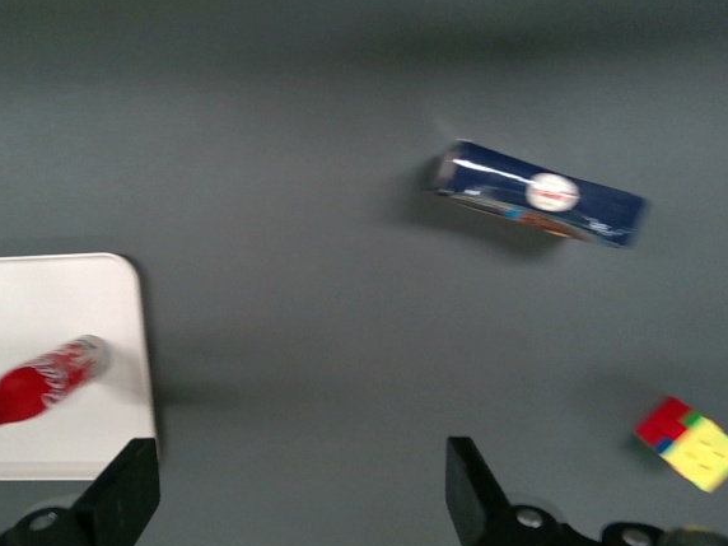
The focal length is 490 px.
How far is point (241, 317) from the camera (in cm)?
54.1
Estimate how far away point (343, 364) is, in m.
0.541
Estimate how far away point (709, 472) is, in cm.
47.5
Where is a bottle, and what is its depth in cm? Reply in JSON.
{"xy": [40, 382], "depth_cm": 44.8}
